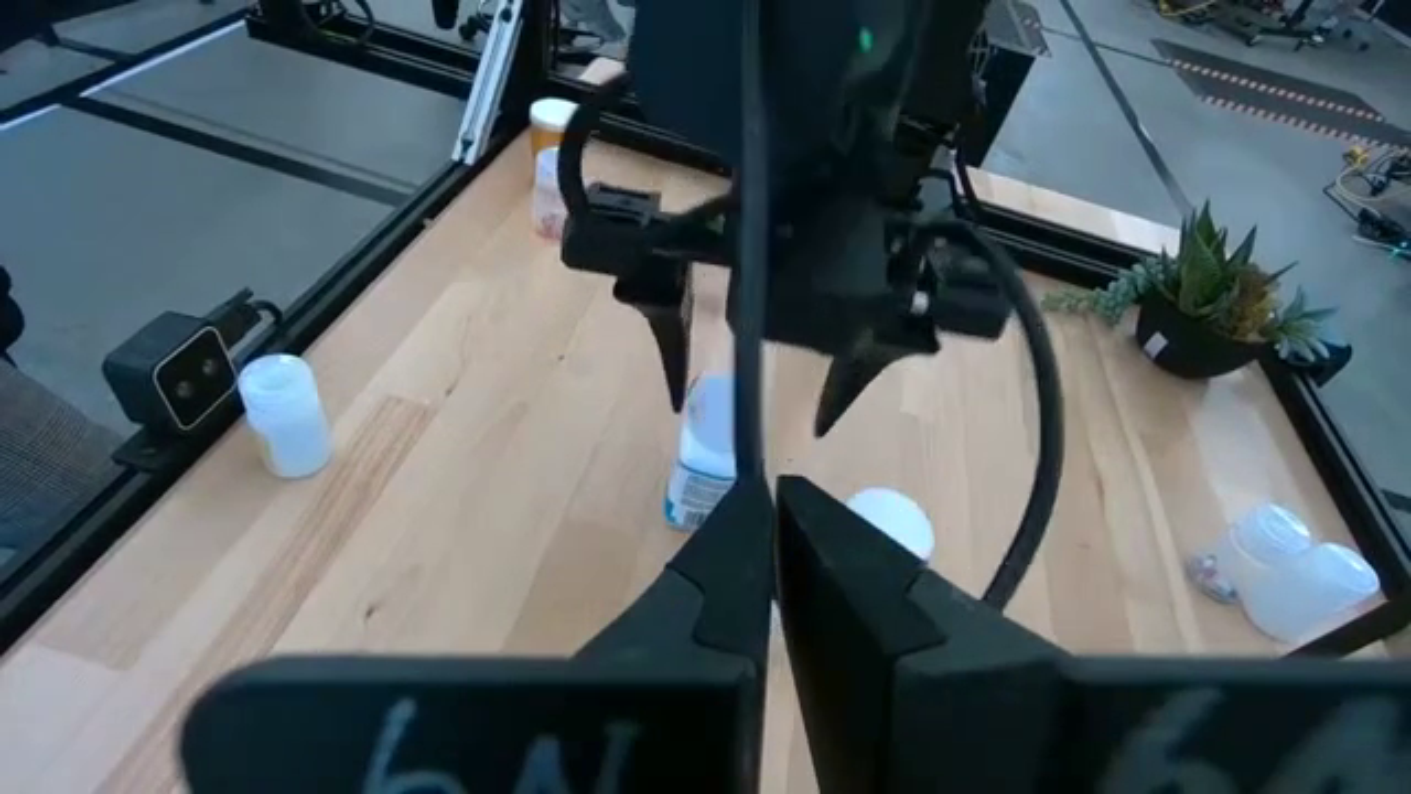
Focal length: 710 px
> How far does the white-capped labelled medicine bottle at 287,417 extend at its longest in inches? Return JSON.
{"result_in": 2.6}
